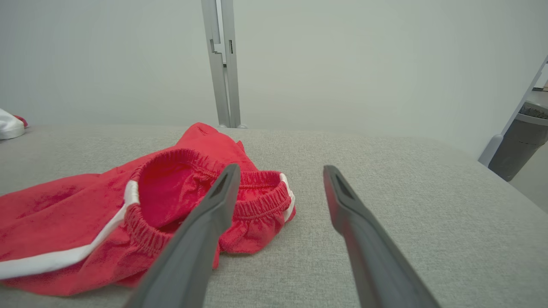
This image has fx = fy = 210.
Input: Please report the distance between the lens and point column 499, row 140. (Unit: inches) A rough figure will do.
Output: 29 inches
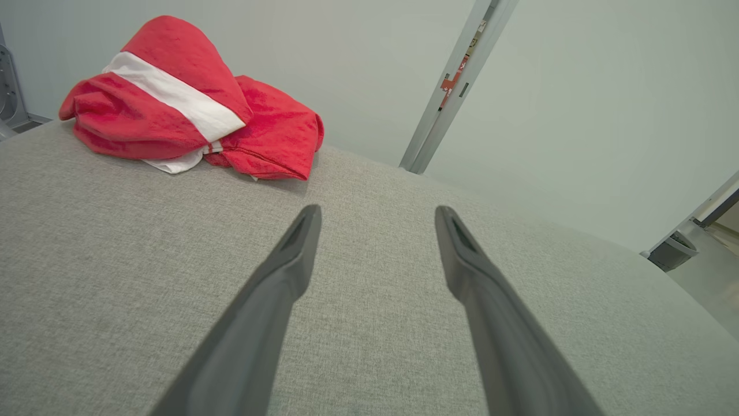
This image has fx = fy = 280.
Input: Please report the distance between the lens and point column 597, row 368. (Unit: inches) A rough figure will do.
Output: 10 inches
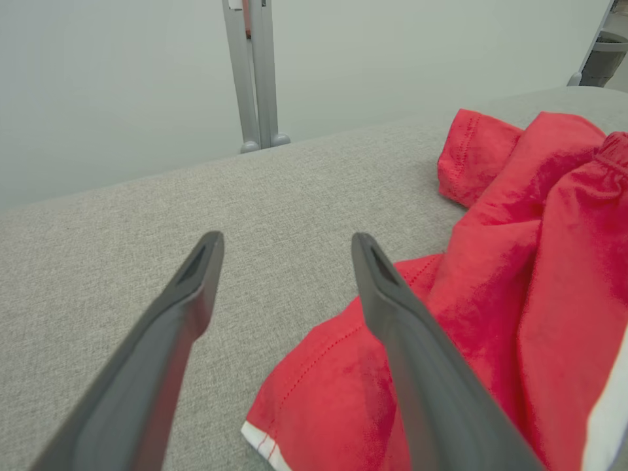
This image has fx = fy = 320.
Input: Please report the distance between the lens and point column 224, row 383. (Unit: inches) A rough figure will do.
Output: 6 inches
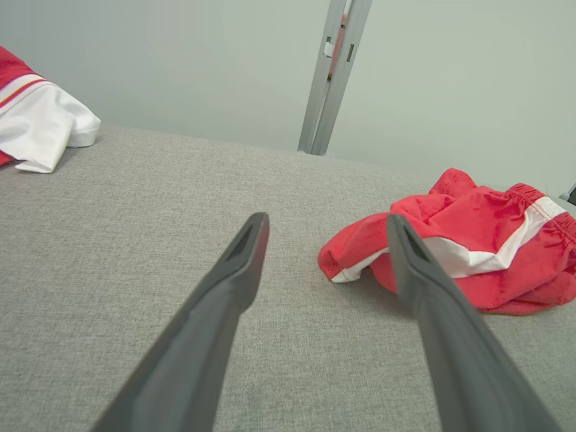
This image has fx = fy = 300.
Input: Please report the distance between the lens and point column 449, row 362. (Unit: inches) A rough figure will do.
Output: 2 inches
